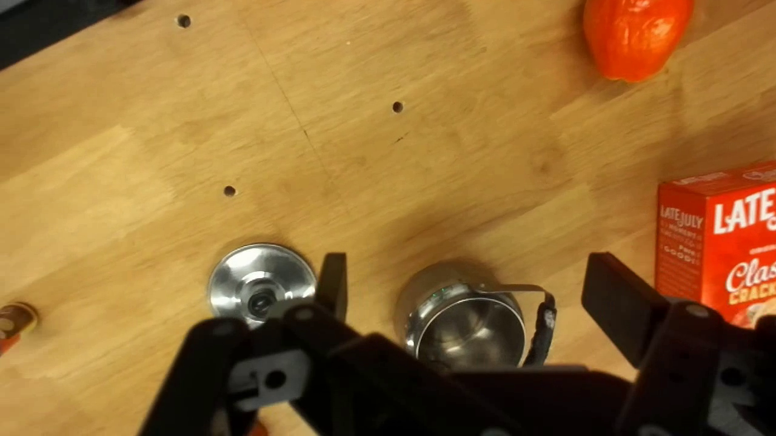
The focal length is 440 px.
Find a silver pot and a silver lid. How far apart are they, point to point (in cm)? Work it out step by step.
Silver pot: at (459, 324), depth ≈ 44.5 cm
Silver lid: at (262, 274), depth ≈ 38.9 cm
Gap in the image plane ≈ 18.9 cm
Depth gap = 44.5 − 38.9 = 5.6 cm
Total distance = √(gap in the image plane² + depth gap²) = √(18.9² + 5.6²) = 19.7 cm
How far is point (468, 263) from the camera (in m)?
0.43
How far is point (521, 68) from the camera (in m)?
0.39
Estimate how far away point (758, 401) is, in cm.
11.3
